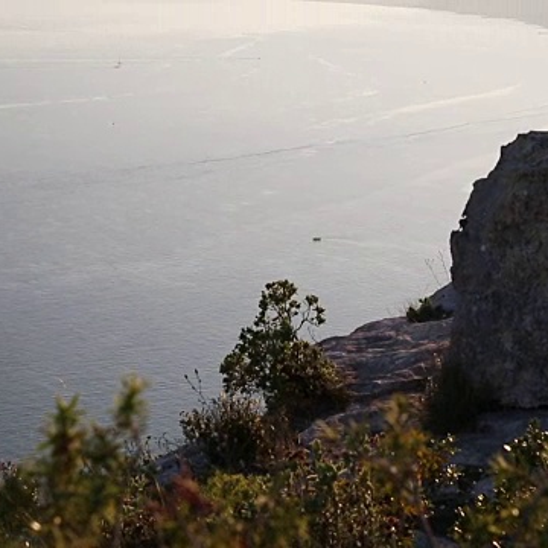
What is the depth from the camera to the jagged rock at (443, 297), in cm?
1087.5
